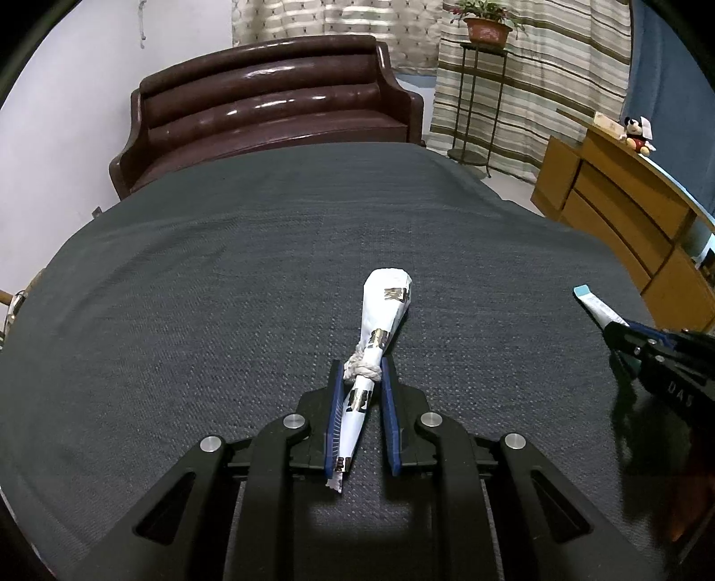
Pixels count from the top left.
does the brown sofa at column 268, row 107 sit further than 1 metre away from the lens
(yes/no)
Yes
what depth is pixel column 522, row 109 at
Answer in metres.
Close to 1.289 metres.
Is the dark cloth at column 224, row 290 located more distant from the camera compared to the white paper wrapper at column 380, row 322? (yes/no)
Yes
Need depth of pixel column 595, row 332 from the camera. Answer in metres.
Looks like 0.148 metres.
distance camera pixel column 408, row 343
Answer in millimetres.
It's roughly 147 millimetres from the lens.
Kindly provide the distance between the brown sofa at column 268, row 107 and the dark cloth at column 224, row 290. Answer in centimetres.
Somewhere around 180.4 centimetres.
